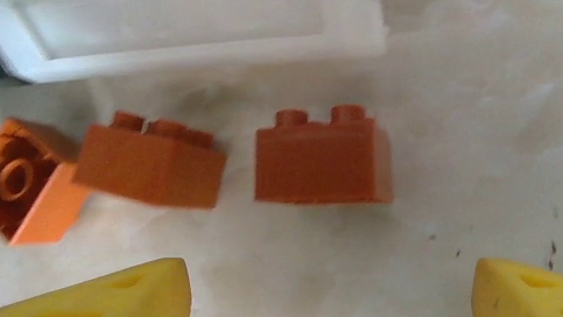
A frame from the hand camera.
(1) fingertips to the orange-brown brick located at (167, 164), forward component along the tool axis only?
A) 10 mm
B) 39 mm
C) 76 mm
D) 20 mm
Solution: B
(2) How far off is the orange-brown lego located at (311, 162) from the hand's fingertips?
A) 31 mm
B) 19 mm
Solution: A
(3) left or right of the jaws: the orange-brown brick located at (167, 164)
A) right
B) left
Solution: B
